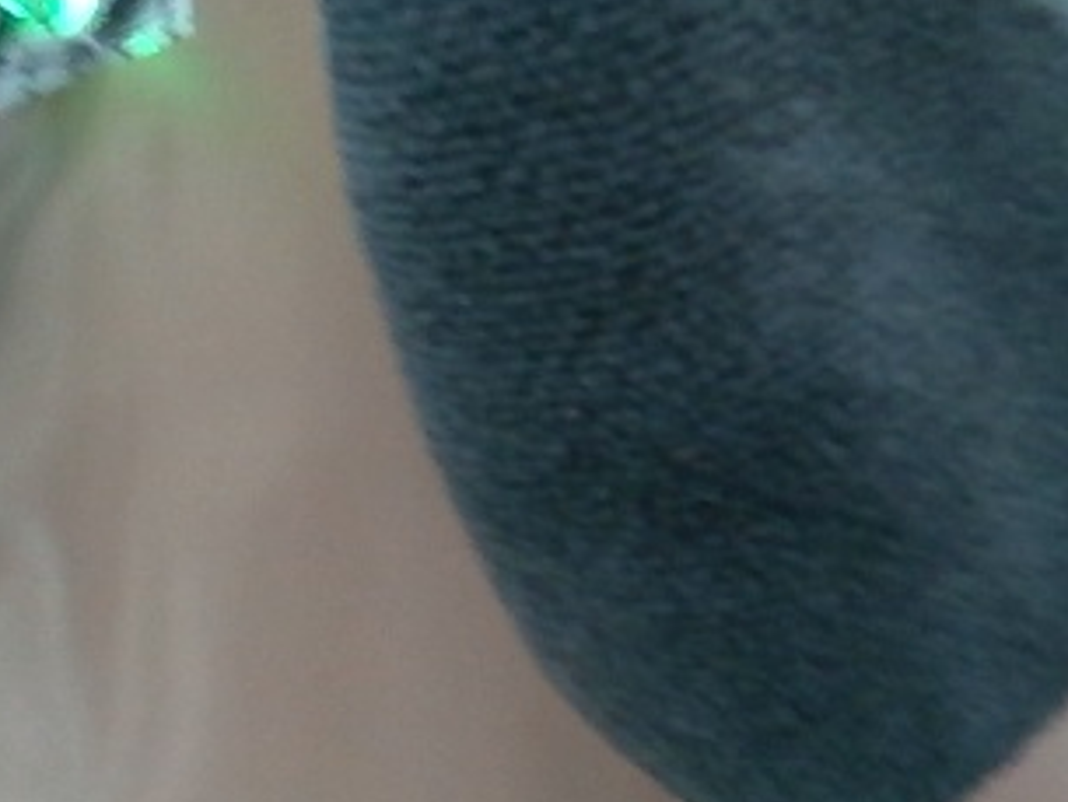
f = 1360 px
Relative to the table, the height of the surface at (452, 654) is 0 millimeters.
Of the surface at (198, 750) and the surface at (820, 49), the surface at (198, 750) is lower.
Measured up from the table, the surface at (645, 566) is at 393 millimeters.
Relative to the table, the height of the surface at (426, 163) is 437 millimeters.
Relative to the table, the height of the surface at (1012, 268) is 390 millimeters.
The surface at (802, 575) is 383 millimeters above the table.
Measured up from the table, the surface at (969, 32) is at 415 millimeters.
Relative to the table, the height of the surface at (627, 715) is 377 millimeters.
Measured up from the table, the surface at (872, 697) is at 367 millimeters.
